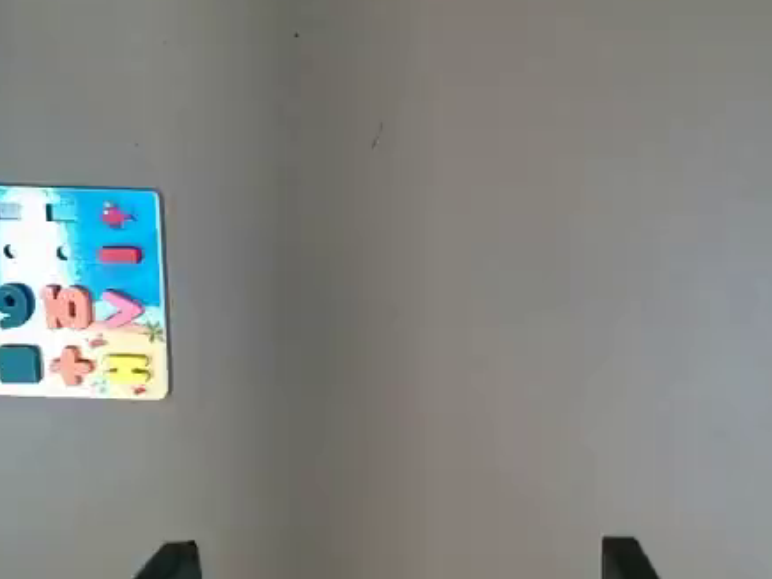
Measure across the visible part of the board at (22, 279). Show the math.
Physical size ≈ 18.0 cm
Edge pixels: (19, 396), (26, 187)
Size in pixels = √((26 − 19)² + (396 − 187)²) = 209 px
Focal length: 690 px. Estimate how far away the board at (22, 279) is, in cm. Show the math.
Depth = focal length × physical size ÷ size in pixels = 690 × 18.0 ÷ 209 = 59.4 cm
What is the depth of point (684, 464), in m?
0.589
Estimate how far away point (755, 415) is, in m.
0.579
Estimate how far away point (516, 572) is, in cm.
61.1
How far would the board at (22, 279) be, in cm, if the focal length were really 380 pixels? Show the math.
Depth = focal length × physical size ÷ size in pixels = 380 × 18.0 ÷ 209 = 32.7 cm
